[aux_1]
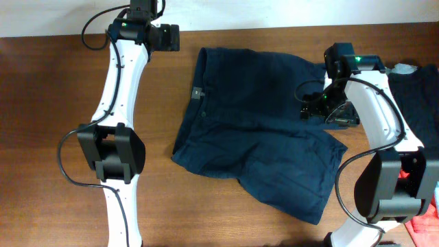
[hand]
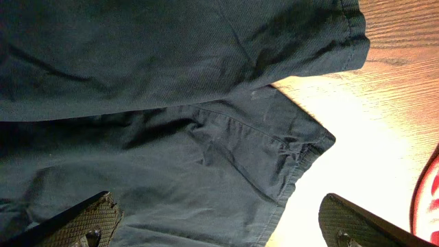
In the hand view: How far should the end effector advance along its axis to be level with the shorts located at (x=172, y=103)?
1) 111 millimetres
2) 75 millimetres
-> 2
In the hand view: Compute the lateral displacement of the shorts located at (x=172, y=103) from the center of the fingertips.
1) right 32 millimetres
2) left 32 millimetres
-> 2
